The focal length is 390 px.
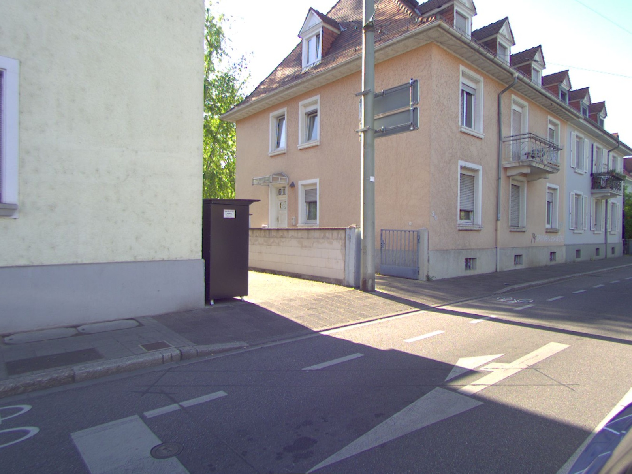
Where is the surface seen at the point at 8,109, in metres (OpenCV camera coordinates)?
(-4.20, -1.68, 5.17)

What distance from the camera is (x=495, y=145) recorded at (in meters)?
15.1

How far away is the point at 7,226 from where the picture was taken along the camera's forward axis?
5198mm

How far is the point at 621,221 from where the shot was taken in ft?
93.5

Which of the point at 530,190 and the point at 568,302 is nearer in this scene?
the point at 568,302

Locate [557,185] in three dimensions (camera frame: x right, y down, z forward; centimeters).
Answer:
(1197, -246, 1992)

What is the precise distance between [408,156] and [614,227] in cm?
2235

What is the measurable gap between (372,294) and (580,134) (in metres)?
20.4

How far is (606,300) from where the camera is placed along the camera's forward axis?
9487mm

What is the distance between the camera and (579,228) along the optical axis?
2193cm

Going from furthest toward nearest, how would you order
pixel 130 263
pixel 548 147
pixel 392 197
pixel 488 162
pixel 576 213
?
pixel 576 213
pixel 548 147
pixel 488 162
pixel 392 197
pixel 130 263

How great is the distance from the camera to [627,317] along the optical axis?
7527 millimetres

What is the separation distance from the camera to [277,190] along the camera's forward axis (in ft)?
60.8

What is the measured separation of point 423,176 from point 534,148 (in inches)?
227

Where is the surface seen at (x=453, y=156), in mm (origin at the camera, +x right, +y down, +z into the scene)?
(4510, -2569, 13099)

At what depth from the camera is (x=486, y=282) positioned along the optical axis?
11830 mm

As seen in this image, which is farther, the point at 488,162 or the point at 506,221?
the point at 506,221

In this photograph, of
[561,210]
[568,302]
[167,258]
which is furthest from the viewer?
[561,210]

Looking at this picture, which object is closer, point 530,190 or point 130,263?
point 130,263

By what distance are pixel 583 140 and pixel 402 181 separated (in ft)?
53.5

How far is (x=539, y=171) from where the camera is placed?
56.1 ft

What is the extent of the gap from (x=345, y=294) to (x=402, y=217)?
5.08 meters

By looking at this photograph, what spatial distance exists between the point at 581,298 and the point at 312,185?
33.0 feet
